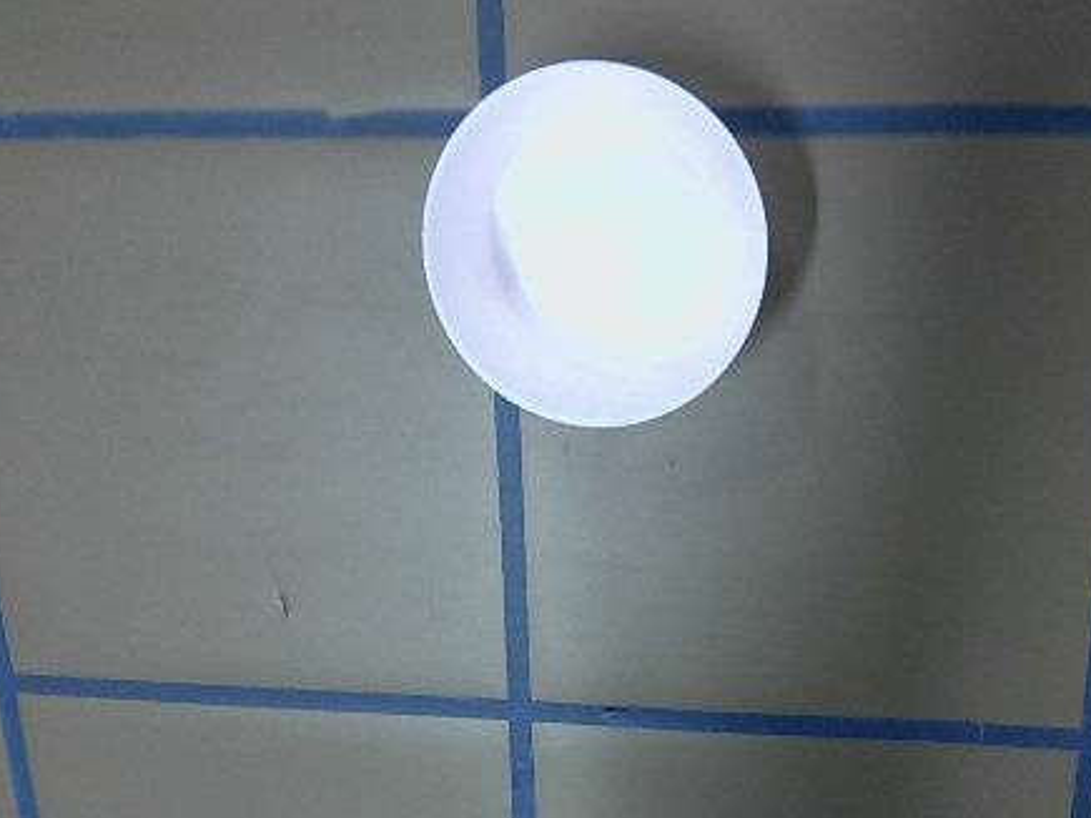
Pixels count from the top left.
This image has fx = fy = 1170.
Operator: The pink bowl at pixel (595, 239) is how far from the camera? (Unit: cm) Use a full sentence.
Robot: The pink bowl at pixel (595, 239) is at a depth of 44.4 centimeters.
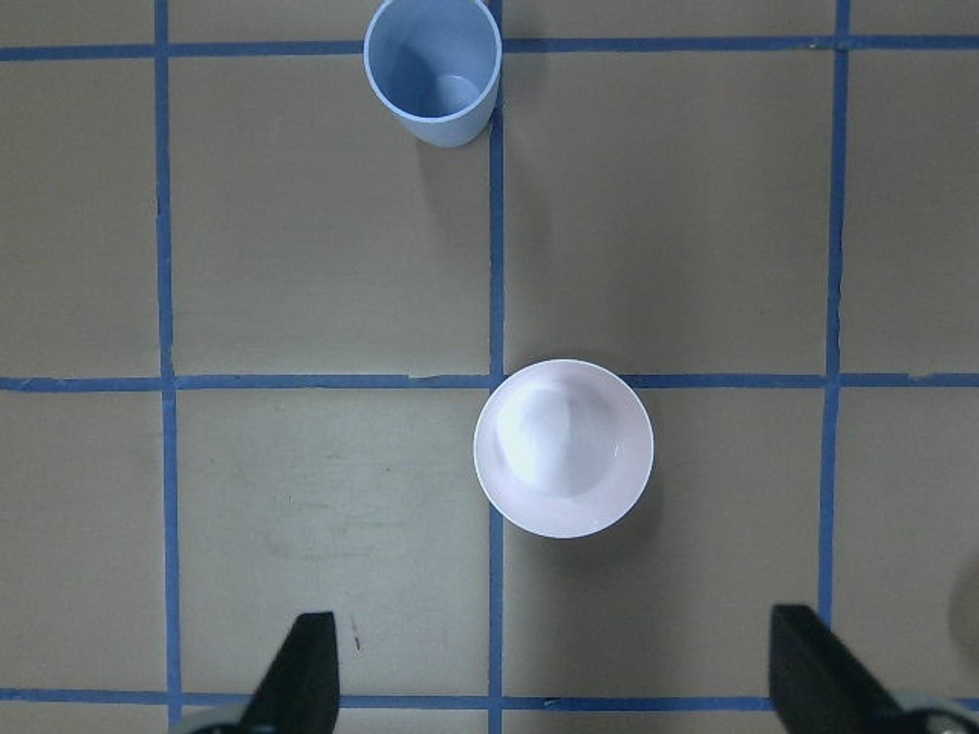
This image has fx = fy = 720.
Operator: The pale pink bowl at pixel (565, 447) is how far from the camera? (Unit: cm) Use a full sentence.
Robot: The pale pink bowl at pixel (565, 447) is at a depth of 51.9 centimeters.
